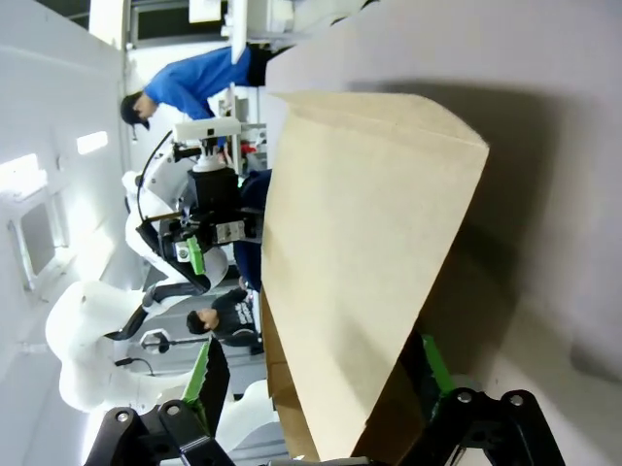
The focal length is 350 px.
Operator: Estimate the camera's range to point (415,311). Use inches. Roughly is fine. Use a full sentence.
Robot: Seen from the camera, point (415,311) lies at a depth of 4 in.
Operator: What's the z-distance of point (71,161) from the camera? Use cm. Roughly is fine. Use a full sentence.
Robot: Seen from the camera, point (71,161) lies at a depth of 301 cm.
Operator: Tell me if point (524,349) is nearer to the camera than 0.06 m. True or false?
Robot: false
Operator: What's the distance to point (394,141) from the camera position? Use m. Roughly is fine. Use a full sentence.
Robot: Seen from the camera, point (394,141) lies at a depth of 0.13 m.
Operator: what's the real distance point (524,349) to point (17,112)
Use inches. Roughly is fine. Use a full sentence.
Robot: The actual distance between point (524,349) and point (17,112) is close to 123 in.
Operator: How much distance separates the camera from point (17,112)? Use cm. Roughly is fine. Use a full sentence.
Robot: Along the camera's viewing axis, point (17,112) is 190 cm out.
